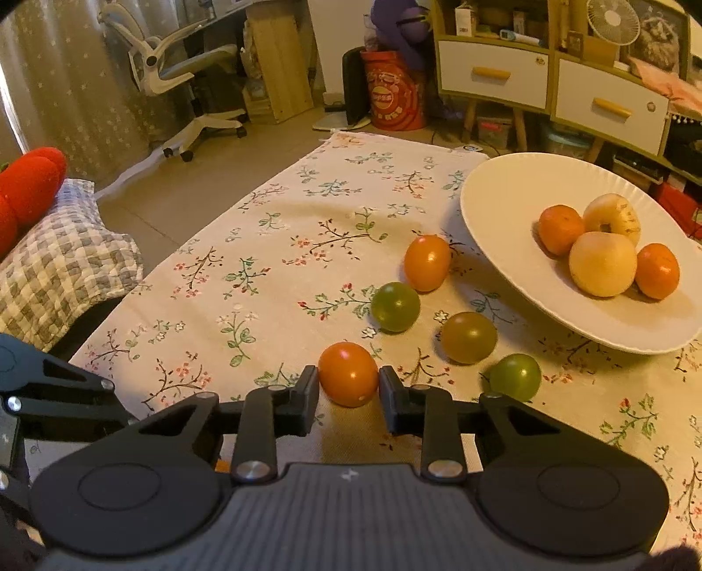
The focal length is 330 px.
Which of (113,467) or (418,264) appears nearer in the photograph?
(113,467)

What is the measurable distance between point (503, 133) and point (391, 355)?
1.078m

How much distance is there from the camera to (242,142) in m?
1.419

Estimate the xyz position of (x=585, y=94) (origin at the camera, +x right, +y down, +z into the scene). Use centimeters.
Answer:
(67.8, -58.3, 60.2)

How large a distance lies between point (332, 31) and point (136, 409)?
1709 millimetres

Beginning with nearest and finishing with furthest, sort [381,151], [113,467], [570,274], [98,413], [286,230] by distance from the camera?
1. [113,467]
2. [98,413]
3. [570,274]
4. [286,230]
5. [381,151]

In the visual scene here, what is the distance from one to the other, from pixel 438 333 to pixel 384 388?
0.081 meters

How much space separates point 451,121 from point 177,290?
116.0cm

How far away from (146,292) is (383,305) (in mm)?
211

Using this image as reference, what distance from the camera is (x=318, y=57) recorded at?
4.538 feet

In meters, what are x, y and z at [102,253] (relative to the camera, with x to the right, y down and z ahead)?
(-0.292, -0.054, 0.304)

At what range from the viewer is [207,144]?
1525 millimetres

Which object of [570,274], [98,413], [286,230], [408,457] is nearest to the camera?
[98,413]

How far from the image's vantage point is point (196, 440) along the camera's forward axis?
0.065 metres

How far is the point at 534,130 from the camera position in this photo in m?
0.875

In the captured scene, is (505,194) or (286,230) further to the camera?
(286,230)

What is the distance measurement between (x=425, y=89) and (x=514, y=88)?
422 millimetres

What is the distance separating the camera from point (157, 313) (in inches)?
9.17

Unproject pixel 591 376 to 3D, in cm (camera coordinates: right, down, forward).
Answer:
(14.5, 4.6, 15.0)

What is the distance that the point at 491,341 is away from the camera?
162 mm

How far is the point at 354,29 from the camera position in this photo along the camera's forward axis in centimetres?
113.0

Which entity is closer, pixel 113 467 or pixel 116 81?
pixel 113 467

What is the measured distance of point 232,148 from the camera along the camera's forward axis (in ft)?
4.562
